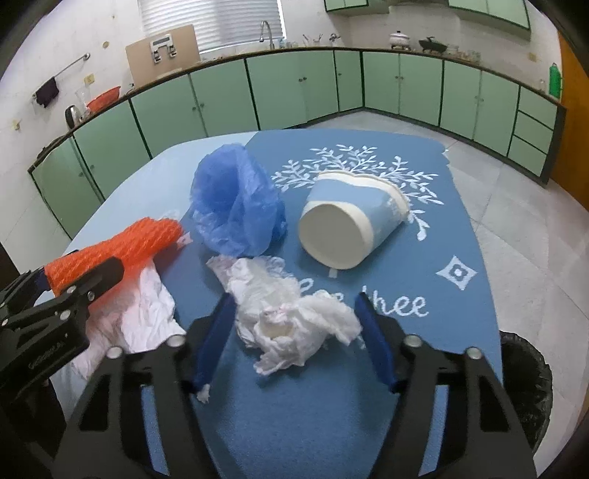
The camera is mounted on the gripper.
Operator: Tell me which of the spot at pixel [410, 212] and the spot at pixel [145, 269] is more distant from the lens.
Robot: The spot at pixel [410, 212]
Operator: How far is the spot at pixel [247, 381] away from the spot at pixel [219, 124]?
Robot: 1718 mm
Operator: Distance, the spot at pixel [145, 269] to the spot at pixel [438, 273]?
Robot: 221 mm
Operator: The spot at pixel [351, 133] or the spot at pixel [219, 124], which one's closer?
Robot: The spot at pixel [351, 133]
